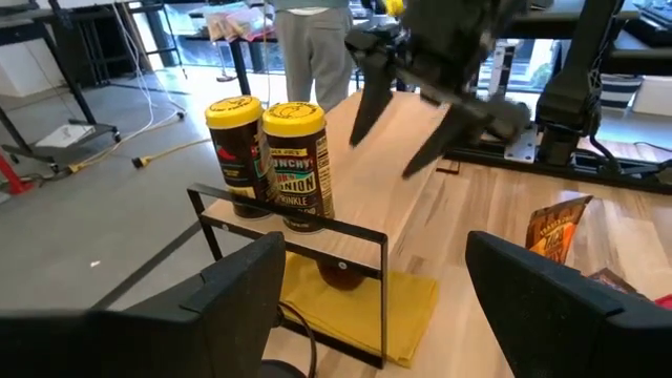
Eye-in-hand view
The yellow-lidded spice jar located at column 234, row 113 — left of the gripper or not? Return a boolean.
true
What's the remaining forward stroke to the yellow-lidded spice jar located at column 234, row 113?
Along the tool axis, the yellow-lidded spice jar located at column 234, row 113 sits beyond the tool tip by 18.0 cm.
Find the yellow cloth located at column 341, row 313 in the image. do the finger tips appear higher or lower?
In the image, the finger tips appear higher than the yellow cloth located at column 341, row 313.
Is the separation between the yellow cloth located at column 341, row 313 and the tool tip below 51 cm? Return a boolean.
true
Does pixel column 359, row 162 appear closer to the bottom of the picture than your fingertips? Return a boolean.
False.
